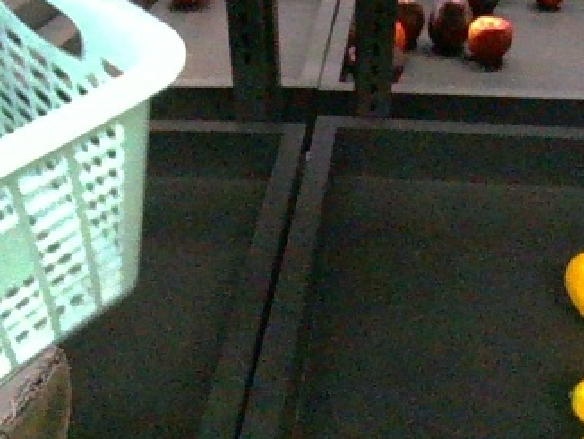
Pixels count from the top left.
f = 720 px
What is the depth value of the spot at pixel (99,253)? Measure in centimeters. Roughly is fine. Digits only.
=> 43
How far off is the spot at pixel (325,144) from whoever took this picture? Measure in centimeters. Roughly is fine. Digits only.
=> 86
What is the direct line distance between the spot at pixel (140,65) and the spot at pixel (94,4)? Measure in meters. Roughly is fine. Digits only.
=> 0.04
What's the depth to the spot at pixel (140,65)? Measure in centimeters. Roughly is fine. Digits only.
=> 36
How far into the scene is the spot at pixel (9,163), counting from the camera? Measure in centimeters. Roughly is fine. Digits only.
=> 30
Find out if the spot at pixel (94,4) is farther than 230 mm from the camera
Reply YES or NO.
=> YES
